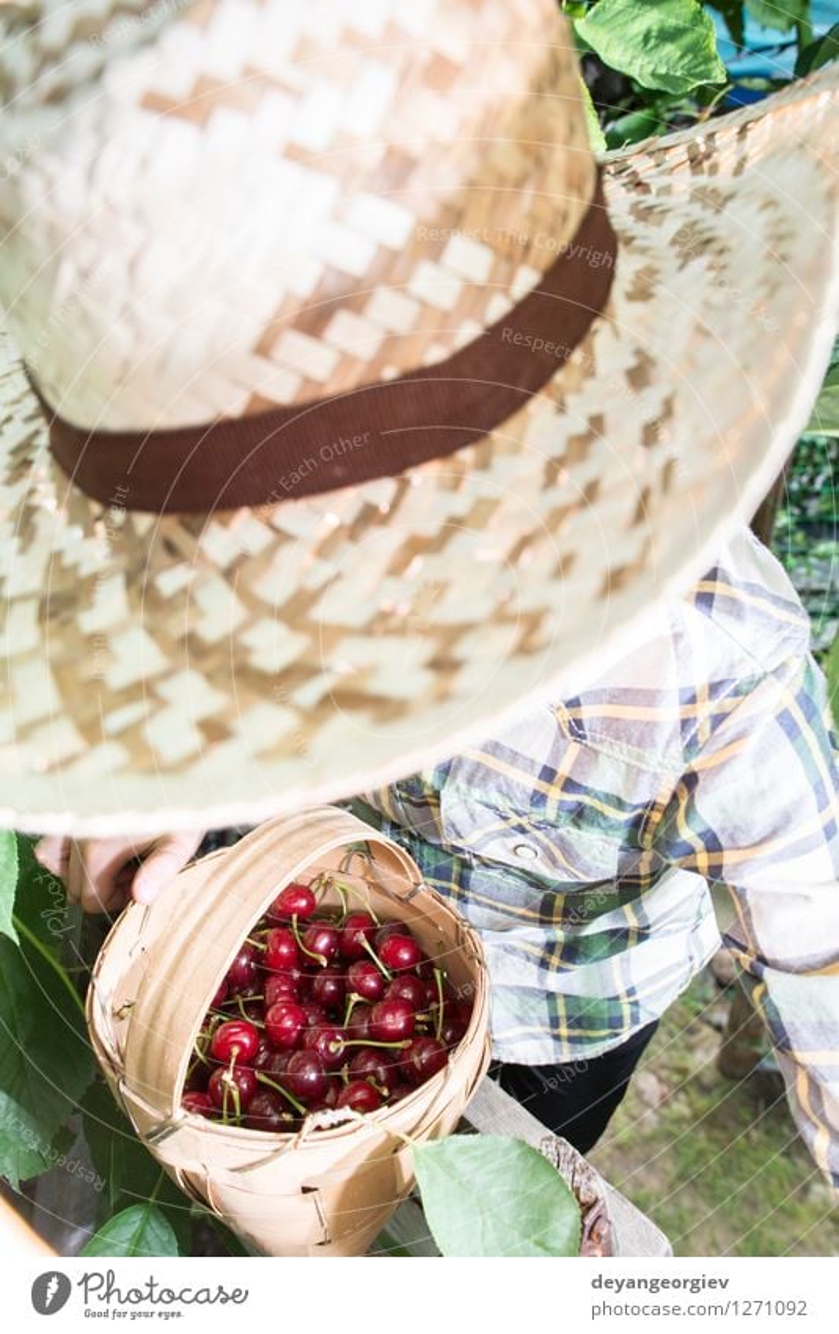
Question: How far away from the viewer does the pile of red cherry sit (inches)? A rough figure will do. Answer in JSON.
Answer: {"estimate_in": 27}

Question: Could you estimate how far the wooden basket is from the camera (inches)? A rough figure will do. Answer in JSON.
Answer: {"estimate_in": 24}

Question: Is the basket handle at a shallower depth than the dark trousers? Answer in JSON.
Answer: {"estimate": true}

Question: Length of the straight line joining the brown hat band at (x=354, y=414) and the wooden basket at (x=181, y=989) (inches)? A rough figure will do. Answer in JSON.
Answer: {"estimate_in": 11}

